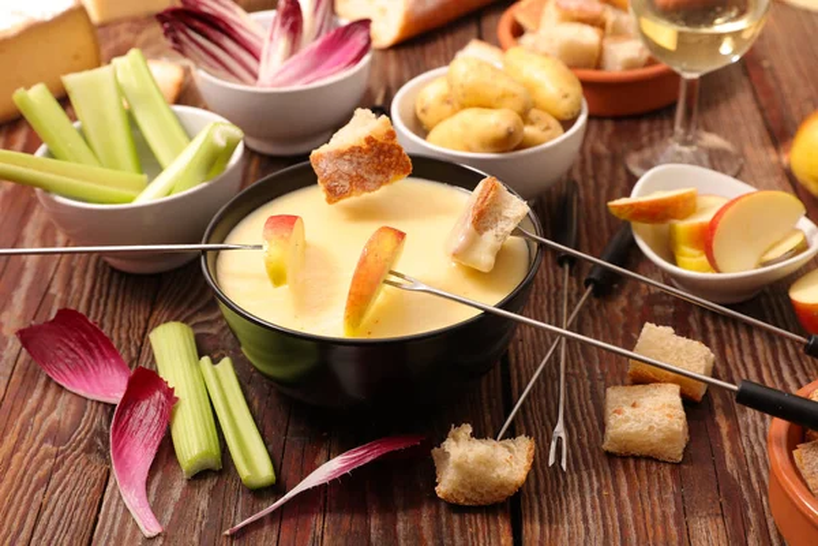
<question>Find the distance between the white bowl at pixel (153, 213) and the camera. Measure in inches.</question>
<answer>I'd say 32.9 inches.</answer>
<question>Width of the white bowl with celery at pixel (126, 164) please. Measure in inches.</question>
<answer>5.4 inches</answer>
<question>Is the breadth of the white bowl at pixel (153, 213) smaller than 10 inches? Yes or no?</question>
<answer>yes</answer>
